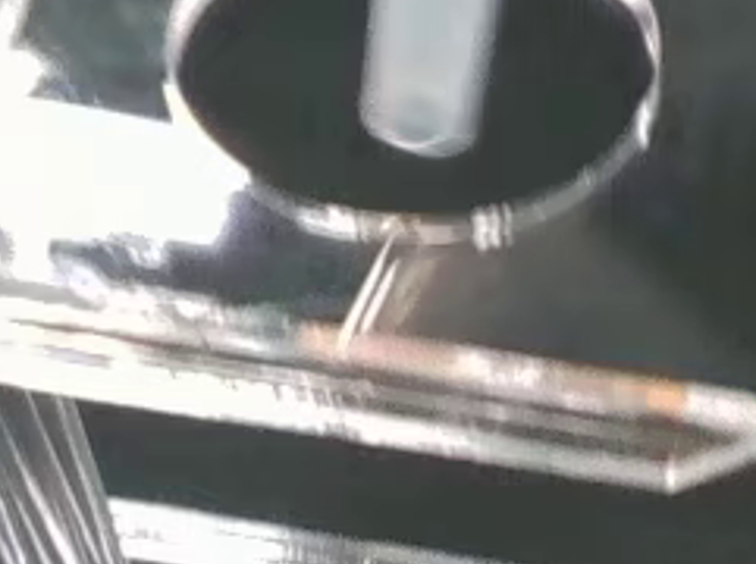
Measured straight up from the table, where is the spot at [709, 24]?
It's 18.4 cm up.

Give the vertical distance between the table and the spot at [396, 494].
It's 0.0 cm up.

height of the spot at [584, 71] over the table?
It's 18.4 cm up.

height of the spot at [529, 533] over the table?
It's 0.0 cm up.

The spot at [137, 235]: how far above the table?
Its height is 18.3 cm.

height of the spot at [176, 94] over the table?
It's 18.4 cm up.

